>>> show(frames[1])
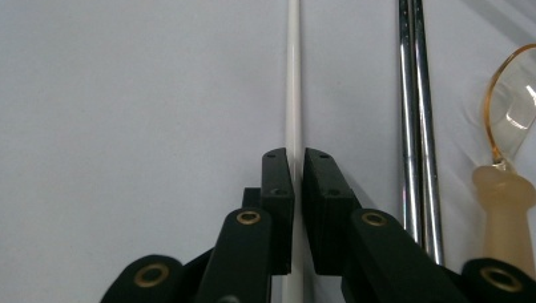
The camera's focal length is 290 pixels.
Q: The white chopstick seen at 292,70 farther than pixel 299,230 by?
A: 4.2 centimeters
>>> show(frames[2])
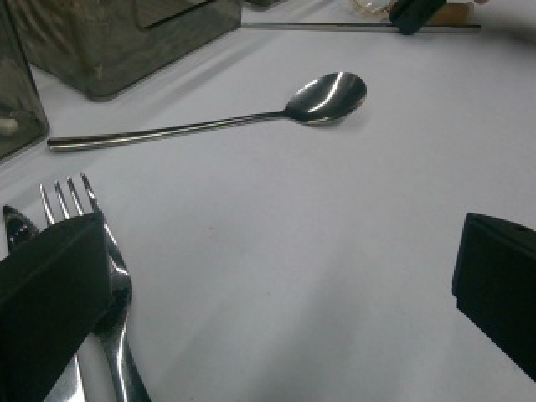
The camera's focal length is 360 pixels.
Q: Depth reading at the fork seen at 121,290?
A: 13.7 centimeters
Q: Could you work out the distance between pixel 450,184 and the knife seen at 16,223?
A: 22.1 centimeters
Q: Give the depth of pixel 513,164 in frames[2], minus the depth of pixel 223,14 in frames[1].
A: 9.0 centimeters
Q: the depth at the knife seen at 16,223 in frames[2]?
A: 14.8 centimeters
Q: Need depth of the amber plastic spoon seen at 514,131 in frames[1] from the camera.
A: 11.3 centimeters
